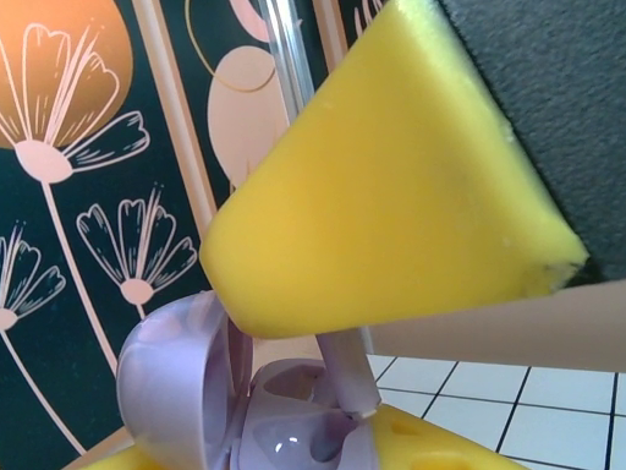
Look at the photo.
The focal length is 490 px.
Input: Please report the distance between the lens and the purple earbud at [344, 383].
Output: 7.6 cm
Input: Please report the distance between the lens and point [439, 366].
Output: 71.8 cm
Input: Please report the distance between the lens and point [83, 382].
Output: 48.9 cm
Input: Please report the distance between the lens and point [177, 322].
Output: 6.8 cm
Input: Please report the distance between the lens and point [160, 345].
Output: 6.2 cm
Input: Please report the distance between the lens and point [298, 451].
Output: 6.6 cm
